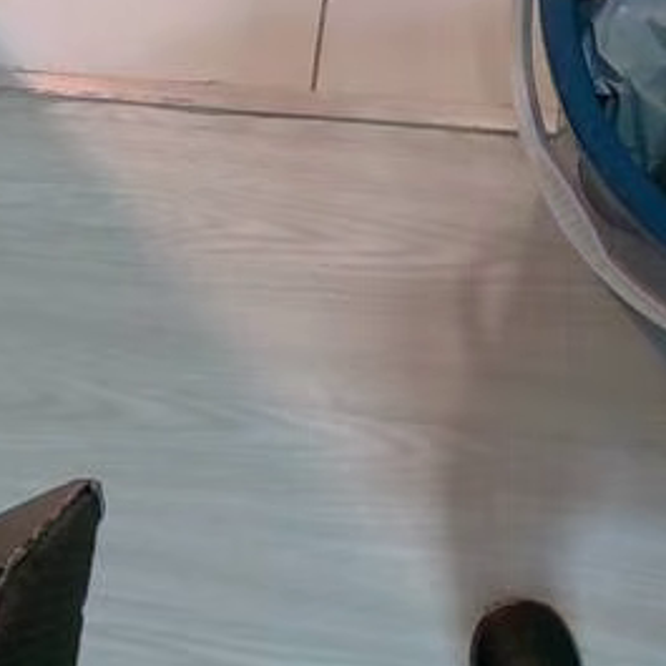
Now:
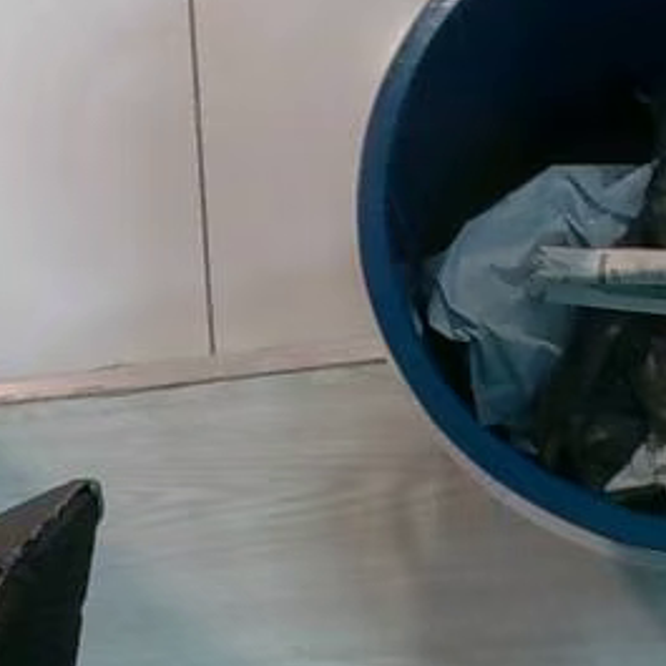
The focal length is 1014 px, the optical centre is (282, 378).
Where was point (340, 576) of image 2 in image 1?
[395, 338]
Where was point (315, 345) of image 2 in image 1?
[420, 101]
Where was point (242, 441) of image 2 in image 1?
[324, 184]
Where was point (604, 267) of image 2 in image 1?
out of view
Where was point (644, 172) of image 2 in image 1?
out of view
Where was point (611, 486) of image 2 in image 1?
out of view
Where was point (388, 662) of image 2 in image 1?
[424, 430]
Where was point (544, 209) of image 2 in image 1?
out of view
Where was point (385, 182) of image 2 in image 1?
out of view
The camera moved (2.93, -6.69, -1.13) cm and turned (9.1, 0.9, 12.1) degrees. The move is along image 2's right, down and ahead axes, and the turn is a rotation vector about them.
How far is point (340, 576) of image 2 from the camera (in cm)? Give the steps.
Match in image 1: (395, 338)
Lens distortion: small
Corrected for the turn = (395, 338) rotated by (-9.1, -0.9, -12.1) degrees = (386, 477)
Shift in y = 477 - 576 = -99 px
Pixels from centre = 477 - 378 = 99 px
Depth = (focal length × move down - pixels from centre × move ahead) / shift = (1014 × (-6.69) - 99 × (-1.13)) / (-99) = (-6783.66 - (-111.87)) / (-99) = -6671.79 / (-99) = 67.4 cm
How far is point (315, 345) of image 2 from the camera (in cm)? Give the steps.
Match in image 1: (420, 101)
Lens distortion: small
Corrected for the turn = (420, 101) rotated by (-9.1, -0.9, -12.1) degrees = (357, 247)
Shift in y = 247 - 345 = -98 px
Pixels from centre = 247 - 378 = -131 px
Depth = (focal length × move down - pixels from centre × move ahead) / shift = (1014 × (-6.69) - (-131) × (-1.13)) / (-98) = (-6783.66 - 148.03) / (-98) = -6931.69 / (-98) = 70.7 cm
